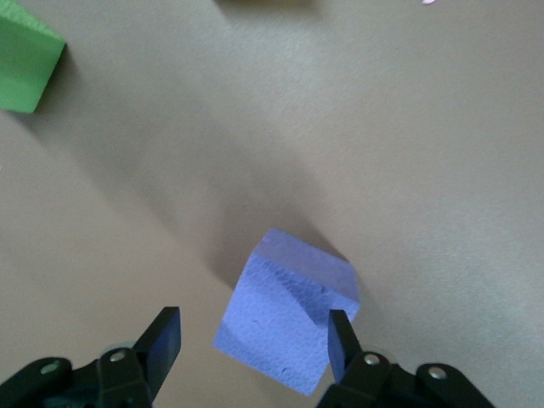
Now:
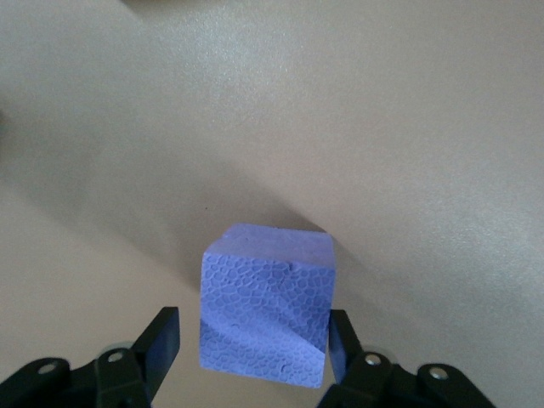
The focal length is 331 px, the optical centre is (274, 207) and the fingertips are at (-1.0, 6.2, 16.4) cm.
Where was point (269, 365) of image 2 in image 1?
[272, 364]
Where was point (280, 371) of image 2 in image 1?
[281, 371]
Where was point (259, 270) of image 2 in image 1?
[295, 284]
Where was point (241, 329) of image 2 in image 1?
[260, 327]
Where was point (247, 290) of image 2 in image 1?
[279, 297]
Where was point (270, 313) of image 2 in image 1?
[291, 322]
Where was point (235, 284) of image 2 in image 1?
[270, 289]
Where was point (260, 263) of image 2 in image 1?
[297, 279]
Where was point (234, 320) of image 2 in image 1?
[256, 318]
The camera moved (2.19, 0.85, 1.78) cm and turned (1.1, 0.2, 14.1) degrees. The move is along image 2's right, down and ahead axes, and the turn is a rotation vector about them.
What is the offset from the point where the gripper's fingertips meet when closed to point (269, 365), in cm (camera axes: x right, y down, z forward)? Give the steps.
In image 1: (272, 364)
Lens distortion: small
Corrected for the turn = (272, 364) rotated by (-1.1, -0.2, -14.1) degrees = (310, 368)
Shift in x = 310 - 269 = 41 px
Pixels from centre = 310 - 274 = 36 px
Depth = (focal length * move right - pixels from centre * move ahead) / shift = (331 * 2.19 - 36 * 1.78) / 41 = (724.89 - 64.08) / 41 = 660.81 / 41 = 16.1 cm
Right of the camera = (x - centre x) * depth / focal length = (269 - 274) * 16.1 / 331 = -0.2 cm
Down from the camera = (y - centre y) * depth / focal length = (365 - 207) * 16.1 / 331 = 7.7 cm
Offset = (right, down, depth) - fingertips = (-0.2, 7.7, 16.1) - (-1.0, 6.2, 16.4) = (0.8, 1.5, -0.3) cm
Would the fingertips close on that exact spot? maybe
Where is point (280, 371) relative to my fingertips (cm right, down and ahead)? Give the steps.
In image 1: (281, 371)
Lens distortion: small
Corrected for the turn = (281, 371) rotated by (-1.1, -0.2, -14.1) degrees = (321, 372)
Shift in x = 321 - 280 = 41 px
Pixels from centre = 321 - 274 = 47 px
Depth = (focal length * move right - pixels from centre * move ahead) / shift = (331 * 2.19 - 47 * 1.78) / 41 = (724.89 - 83.66) / 41 = 641.23 / 41 = 15.6 cm
Right of the camera = (x - centre x) * depth / focal length = (280 - 274) * 15.6 / 331 = 0.3 cm
Down from the camera = (y - centre y) * depth / focal length = (371 - 207) * 15.6 / 331 = 7.7 cm
Offset = (right, down, depth) - fingertips = (0.3, 7.7, 15.6) - (-1.0, 6.2, 16.4) = (1.3, 1.5, -0.8) cm
Would the fingertips close on that exact spot? maybe
